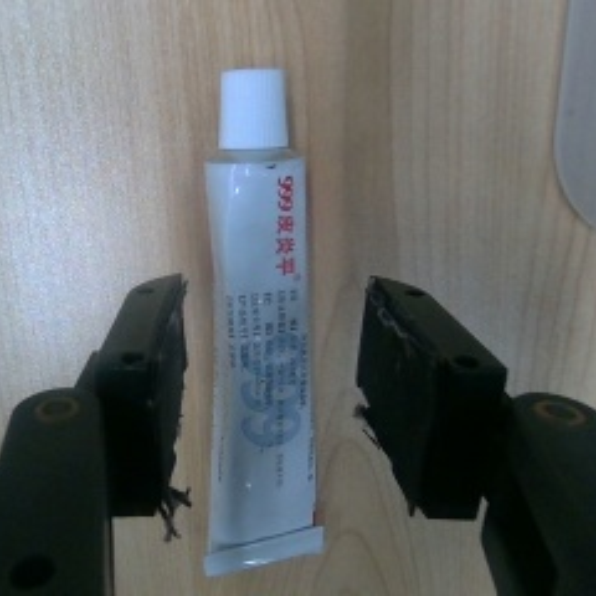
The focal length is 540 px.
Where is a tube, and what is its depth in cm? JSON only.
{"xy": [261, 336], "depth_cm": 12.4}
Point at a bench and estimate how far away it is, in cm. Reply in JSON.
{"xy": [3, 150], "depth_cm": 12.9}
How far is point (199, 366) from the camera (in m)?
0.144
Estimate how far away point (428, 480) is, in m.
0.077
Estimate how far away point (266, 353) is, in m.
0.126
